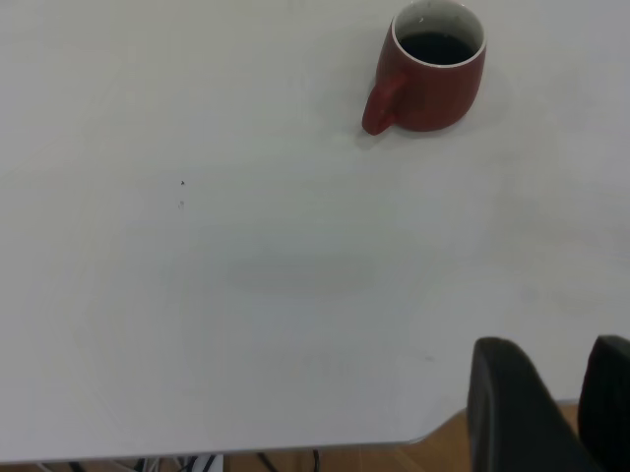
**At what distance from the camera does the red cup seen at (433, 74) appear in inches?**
20

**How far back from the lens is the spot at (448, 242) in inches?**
21

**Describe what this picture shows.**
A dark red mug with a pale inside sits near the far side of a mostly bare white tabletop, with black gripper fingers at the lower right and some cables below the table's edge.

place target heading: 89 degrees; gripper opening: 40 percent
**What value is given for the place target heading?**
89 degrees

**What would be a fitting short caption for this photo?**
Mug on a white table

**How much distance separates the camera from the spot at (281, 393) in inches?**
18

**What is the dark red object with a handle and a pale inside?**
A mug

